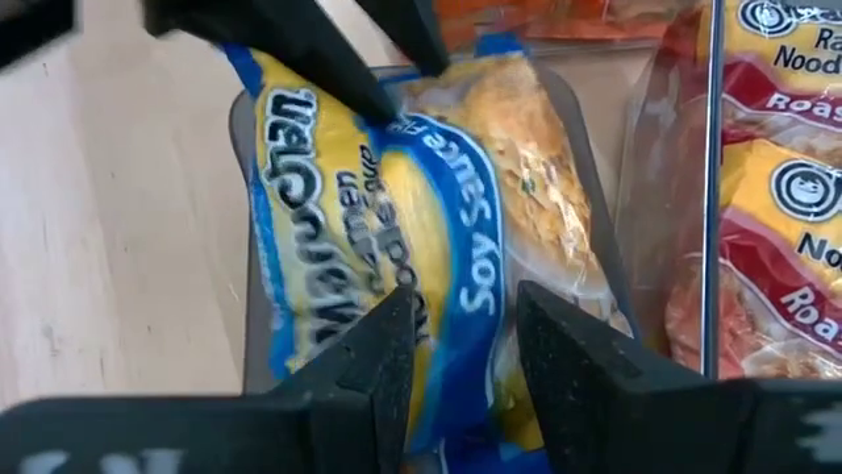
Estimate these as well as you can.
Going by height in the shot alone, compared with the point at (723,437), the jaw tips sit higher.
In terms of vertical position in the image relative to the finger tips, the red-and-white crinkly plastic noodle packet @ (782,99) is further up.
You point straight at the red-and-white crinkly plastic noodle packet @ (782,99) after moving 15 centimetres to the right and 5 centimetres up.
